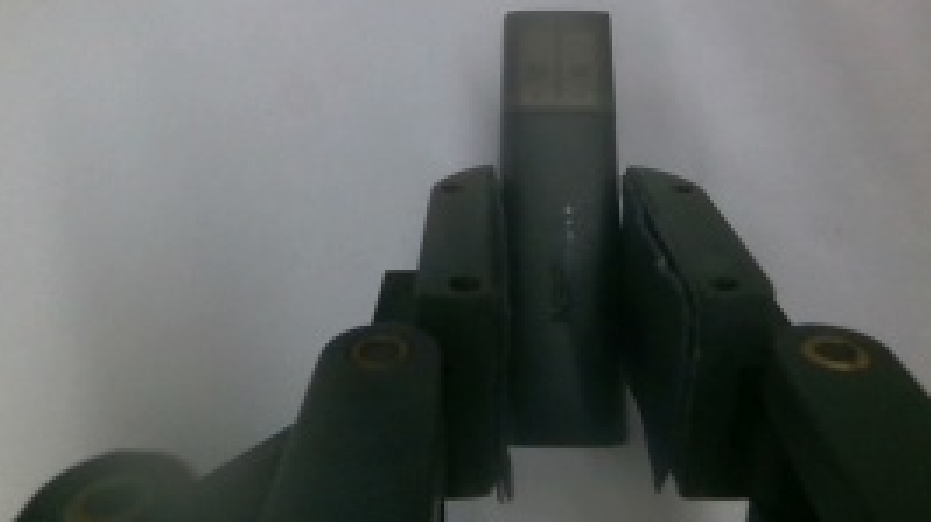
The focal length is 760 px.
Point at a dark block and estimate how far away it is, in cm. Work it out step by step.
Pixel: (558, 222)
Endpoints: (555, 11), (567, 445)
Size in pixels = sqrt((567 - 555)^2 + (445 - 11)^2) = 434 px
True size ≈ 5.1 cm
Distance from the camera = focal length * true size / size in pixels = 760 * 5.1 / 434 = 8.9 cm
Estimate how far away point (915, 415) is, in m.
0.06
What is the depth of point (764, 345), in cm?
7.1
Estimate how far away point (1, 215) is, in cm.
13.9
